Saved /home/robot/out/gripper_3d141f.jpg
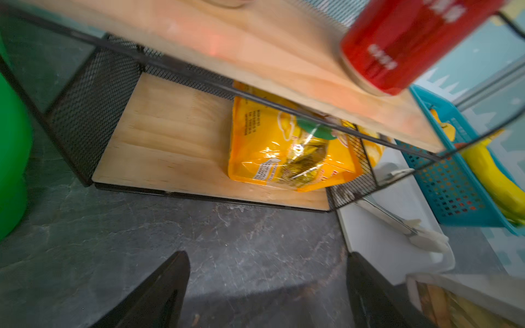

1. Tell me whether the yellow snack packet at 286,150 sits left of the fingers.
No.
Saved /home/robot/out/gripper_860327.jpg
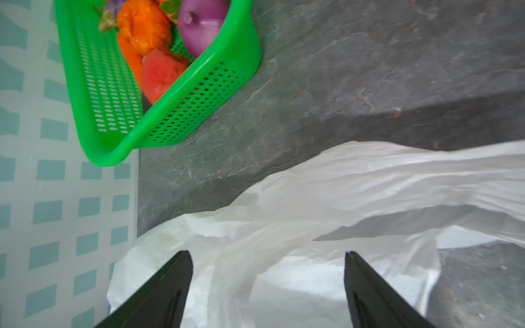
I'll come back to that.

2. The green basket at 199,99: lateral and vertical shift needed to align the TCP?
Left 7.2 cm, up 5.1 cm.
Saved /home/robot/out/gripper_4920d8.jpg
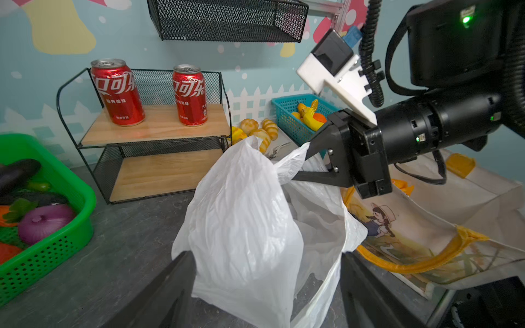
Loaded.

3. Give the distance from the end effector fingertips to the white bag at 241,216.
3.8 cm.
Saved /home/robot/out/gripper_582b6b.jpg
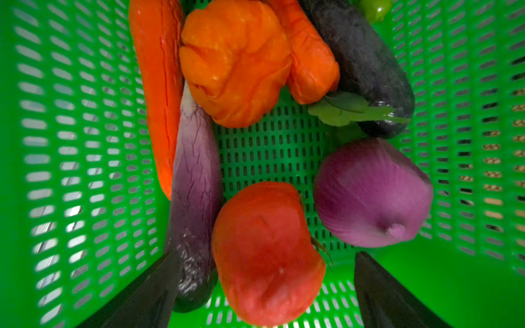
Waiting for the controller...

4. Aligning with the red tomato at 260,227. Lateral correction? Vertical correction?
Left 0.2 cm, up 1.3 cm.
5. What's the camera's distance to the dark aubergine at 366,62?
12.8 cm.
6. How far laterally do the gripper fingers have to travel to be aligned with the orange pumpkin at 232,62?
Left 1.7 cm.
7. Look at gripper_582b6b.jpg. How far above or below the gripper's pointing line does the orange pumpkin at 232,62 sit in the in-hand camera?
Up 8.6 cm.
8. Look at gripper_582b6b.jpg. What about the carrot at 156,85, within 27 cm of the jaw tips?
Yes.
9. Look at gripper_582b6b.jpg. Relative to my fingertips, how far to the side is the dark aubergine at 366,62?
Right 7.2 cm.
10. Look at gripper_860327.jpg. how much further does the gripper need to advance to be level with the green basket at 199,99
15.0 cm.
